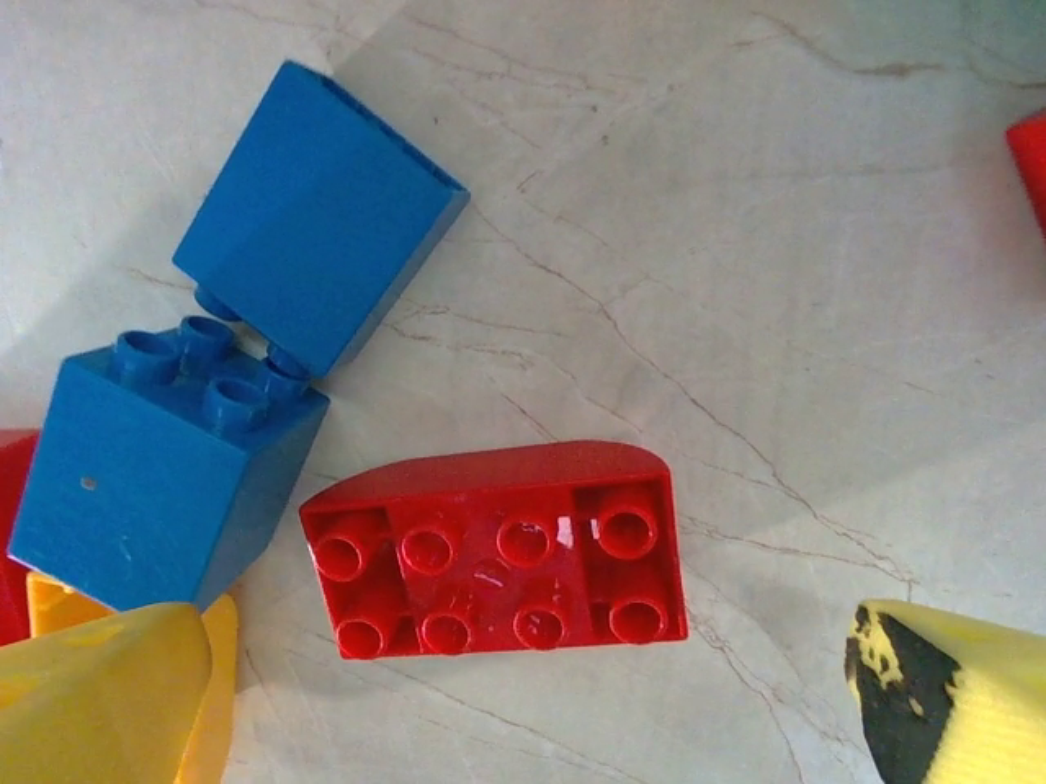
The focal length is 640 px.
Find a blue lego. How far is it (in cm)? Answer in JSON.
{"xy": [324, 211], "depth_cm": 9.8}
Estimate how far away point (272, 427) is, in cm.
10.4
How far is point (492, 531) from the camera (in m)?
0.106
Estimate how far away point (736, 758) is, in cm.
13.6
